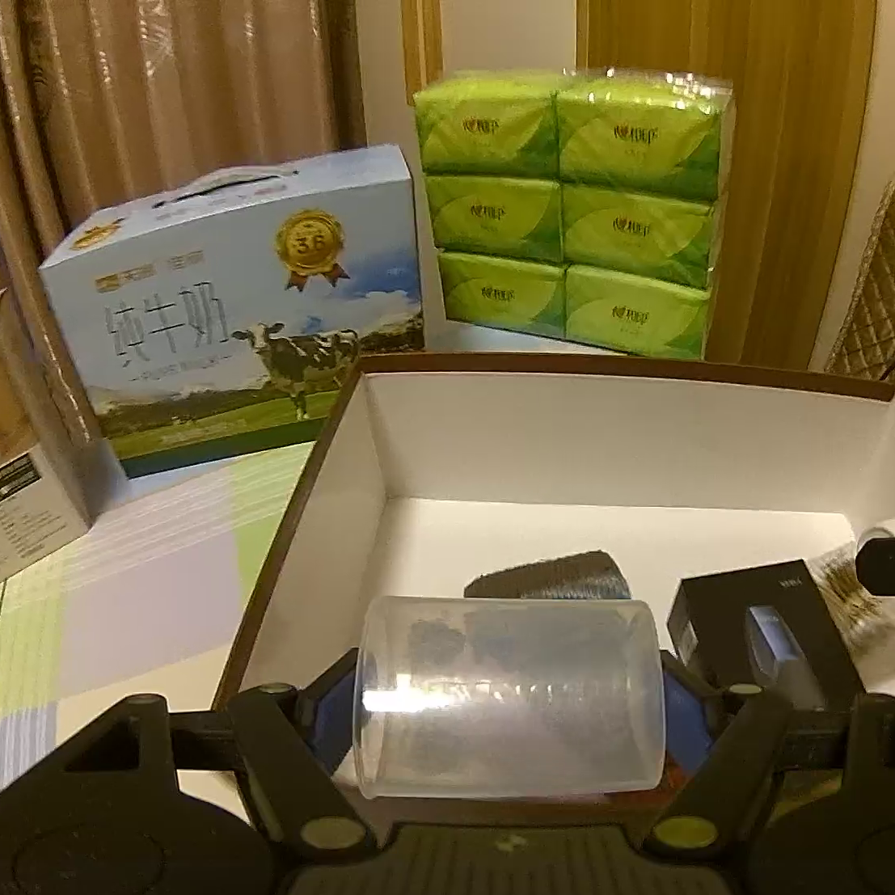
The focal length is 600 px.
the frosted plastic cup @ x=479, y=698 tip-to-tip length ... 6.6 centimeters
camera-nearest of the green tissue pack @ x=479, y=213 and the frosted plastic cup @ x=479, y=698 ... the frosted plastic cup
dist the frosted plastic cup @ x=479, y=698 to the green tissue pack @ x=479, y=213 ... 47.8 centimeters
